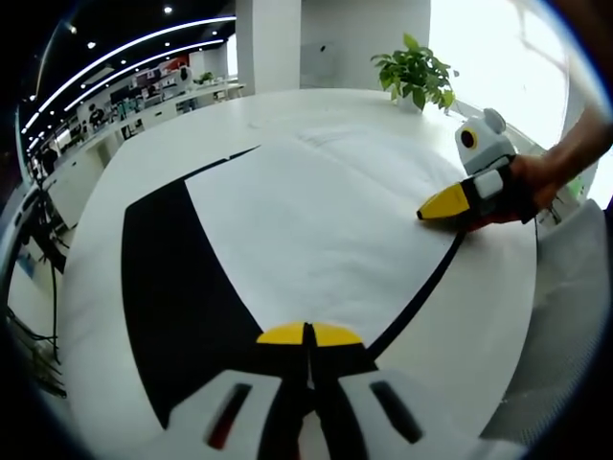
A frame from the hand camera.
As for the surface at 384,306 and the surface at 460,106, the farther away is the surface at 460,106.
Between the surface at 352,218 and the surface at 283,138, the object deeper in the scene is the surface at 283,138.
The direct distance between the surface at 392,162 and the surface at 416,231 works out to 140 millimeters.
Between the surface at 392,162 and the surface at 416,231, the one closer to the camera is the surface at 416,231.
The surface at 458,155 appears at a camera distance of 358 millimeters.
